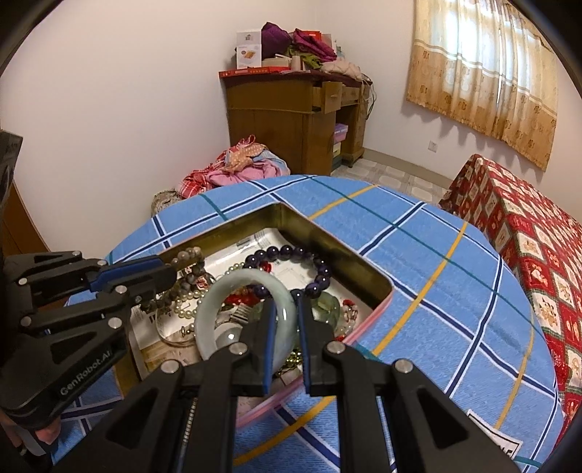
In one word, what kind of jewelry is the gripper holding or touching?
Bangle
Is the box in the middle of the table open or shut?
Open at the top
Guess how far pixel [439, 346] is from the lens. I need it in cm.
15 cm
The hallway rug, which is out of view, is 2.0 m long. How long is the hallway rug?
The hallway rug is 2.0 m long.
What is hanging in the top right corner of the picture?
It is a beige patterned curtain over a window.
